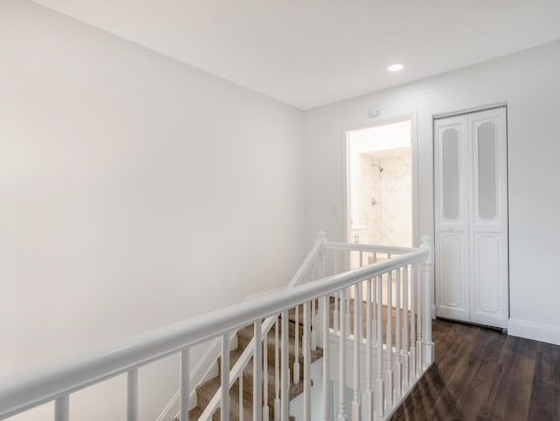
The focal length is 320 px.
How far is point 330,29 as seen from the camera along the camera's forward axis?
245 cm

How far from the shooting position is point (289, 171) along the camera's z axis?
4182 mm

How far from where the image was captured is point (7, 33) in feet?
6.80

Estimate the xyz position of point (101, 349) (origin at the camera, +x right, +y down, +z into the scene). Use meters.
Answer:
(-0.38, 0.30, 0.68)

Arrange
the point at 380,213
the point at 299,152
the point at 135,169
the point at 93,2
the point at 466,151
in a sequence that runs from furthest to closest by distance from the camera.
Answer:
the point at 380,213 > the point at 299,152 > the point at 466,151 > the point at 135,169 > the point at 93,2

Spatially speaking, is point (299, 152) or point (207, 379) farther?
point (299, 152)

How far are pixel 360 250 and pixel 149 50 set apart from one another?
8.37ft

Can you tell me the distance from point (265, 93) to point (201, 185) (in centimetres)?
144

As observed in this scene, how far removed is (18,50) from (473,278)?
4.19 meters

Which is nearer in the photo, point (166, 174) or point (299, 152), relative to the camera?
point (166, 174)

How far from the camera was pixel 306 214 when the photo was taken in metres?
4.38

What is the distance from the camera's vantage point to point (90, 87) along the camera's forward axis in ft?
7.94

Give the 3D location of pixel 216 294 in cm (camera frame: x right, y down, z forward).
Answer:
(-66, 86, 324)

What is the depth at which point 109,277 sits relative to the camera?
8.21 ft

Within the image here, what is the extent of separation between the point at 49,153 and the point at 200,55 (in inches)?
58.8

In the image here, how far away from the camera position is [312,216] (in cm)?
432

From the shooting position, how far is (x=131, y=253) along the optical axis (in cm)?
263

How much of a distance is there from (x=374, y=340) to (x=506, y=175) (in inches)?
77.1

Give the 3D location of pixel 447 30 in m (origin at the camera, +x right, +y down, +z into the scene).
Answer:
(1.30, -1.40, 2.45)

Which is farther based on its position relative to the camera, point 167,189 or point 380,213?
point 380,213

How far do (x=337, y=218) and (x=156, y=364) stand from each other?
256 centimetres

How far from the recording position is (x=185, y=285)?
298 cm

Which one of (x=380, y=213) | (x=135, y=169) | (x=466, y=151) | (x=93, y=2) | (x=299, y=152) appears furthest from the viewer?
(x=380, y=213)
